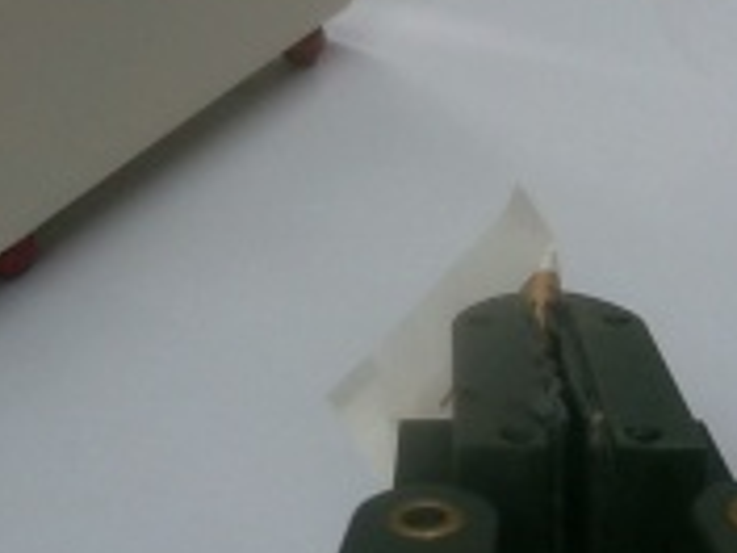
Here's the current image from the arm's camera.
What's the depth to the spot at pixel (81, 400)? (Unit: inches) 8.7 inches
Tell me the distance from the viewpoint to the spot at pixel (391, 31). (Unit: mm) 328 millimeters
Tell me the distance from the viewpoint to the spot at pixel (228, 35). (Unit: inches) 10.6 inches
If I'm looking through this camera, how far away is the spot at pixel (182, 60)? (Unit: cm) 25.9 centimeters
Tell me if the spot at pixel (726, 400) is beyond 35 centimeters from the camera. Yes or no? no
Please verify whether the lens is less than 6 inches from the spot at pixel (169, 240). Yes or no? no
